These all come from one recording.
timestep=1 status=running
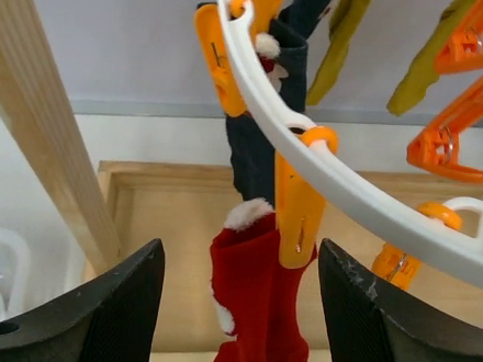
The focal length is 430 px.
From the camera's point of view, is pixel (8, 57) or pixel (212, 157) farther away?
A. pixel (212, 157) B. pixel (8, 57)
A.
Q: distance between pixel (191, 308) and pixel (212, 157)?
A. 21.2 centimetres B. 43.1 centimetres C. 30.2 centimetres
A.
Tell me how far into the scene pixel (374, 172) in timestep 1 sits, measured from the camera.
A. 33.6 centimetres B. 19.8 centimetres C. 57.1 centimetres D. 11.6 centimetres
C.
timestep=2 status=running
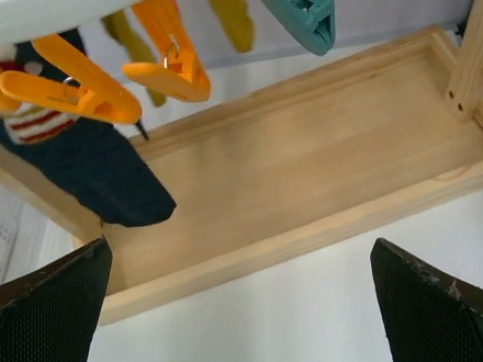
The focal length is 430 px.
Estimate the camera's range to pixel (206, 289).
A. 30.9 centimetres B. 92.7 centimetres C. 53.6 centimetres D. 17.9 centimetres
C.
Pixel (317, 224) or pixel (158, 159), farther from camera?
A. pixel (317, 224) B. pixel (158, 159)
B.
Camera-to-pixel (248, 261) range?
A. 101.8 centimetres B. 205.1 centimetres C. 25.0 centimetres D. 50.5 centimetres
D.
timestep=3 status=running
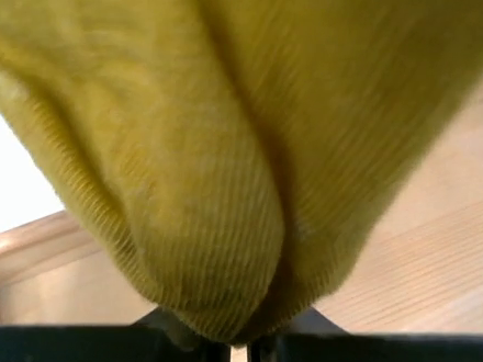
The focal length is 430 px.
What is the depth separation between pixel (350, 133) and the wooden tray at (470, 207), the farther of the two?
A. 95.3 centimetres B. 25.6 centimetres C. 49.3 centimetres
B.
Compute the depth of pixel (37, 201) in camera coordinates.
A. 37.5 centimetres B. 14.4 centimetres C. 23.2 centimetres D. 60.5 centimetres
A.
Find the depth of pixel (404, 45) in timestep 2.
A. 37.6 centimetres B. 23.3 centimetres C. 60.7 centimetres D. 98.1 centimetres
C.
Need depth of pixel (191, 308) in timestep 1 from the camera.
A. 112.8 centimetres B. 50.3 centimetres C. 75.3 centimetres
B.
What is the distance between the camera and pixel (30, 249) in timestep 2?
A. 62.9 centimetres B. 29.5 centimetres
A.
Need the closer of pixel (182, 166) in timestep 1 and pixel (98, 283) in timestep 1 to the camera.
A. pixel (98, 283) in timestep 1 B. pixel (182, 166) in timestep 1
A.
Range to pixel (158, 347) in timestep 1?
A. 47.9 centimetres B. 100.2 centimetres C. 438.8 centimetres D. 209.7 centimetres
A.
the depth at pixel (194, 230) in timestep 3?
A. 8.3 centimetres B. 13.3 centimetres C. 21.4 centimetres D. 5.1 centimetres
A.
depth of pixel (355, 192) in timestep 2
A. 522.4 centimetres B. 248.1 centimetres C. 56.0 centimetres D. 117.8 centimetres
C.
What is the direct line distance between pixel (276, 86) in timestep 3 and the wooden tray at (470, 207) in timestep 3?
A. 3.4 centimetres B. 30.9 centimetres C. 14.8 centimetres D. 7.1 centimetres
B.
